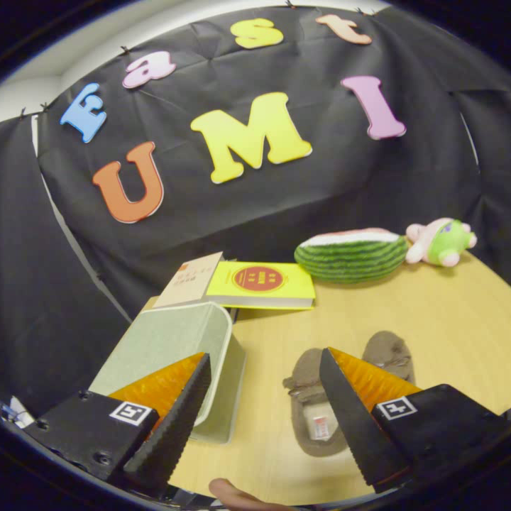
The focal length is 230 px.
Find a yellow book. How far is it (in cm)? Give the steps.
Pixel: (249, 284)
Endpoints: (210, 283), (313, 287)
Size in pixels = sqrt((313 - 210)^2 + (287 - 283)^2) = 103 px
Physical size ≈ 26.9 cm
Depth = focal length * physical size / size in pixels = 230 * 26.9 / 103 = 60.1 cm
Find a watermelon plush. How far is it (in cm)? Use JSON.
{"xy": [350, 256], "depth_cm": 53.1}
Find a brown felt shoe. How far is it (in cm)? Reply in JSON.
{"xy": [387, 353], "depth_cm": 28.5}
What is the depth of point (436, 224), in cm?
48.4
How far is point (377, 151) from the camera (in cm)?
66.1
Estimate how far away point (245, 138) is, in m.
0.70
